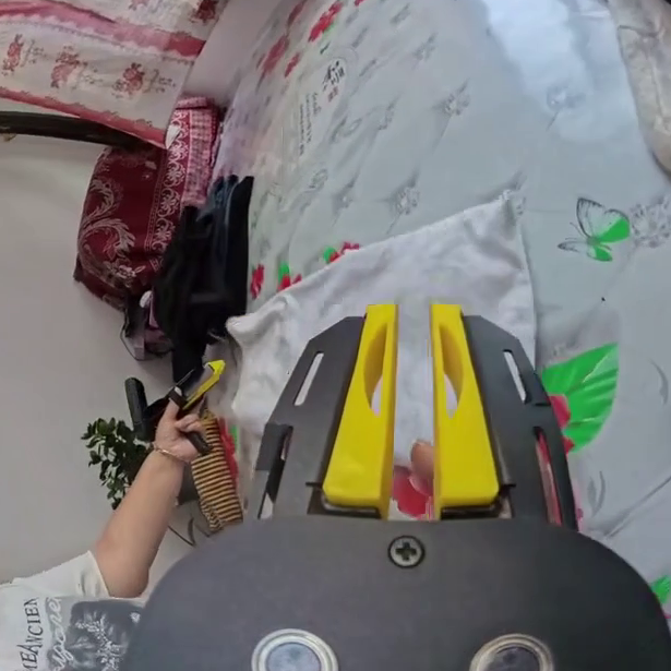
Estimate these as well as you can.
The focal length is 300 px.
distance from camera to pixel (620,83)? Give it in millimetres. Roughly 121 mm
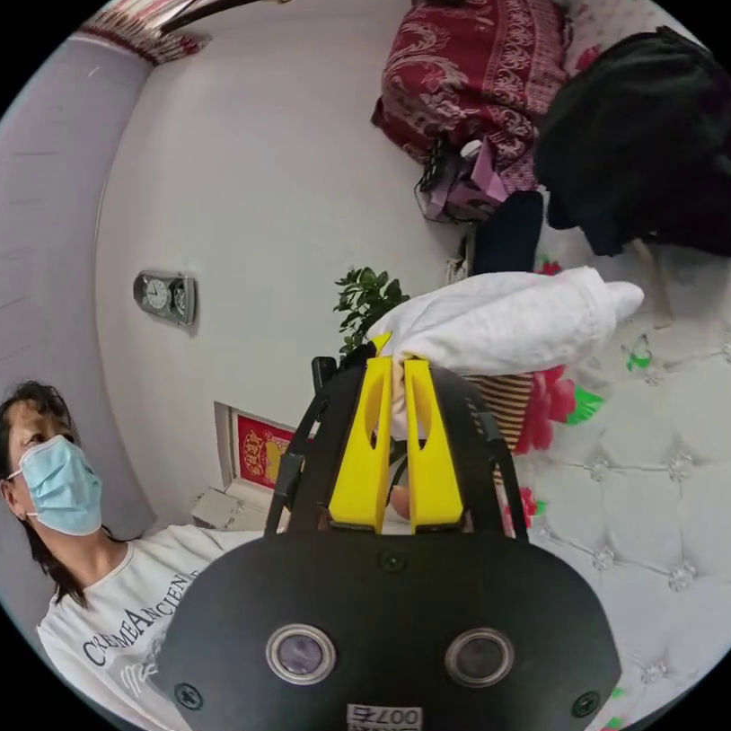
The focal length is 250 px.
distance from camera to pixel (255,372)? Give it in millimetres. Roughly 1429 mm
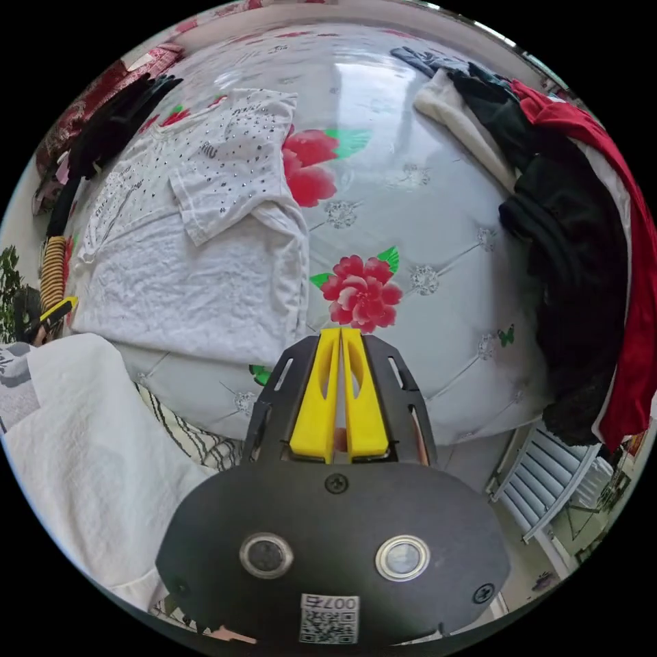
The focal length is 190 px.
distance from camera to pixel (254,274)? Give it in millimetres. Roughly 207 mm
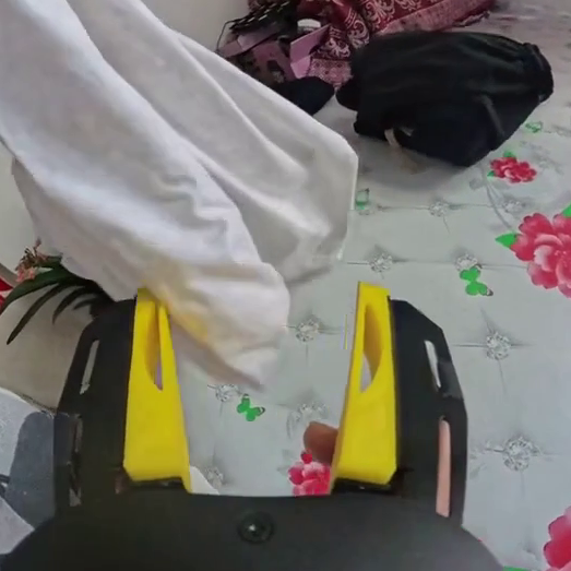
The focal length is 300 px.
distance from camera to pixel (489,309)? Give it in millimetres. Roughly 354 mm
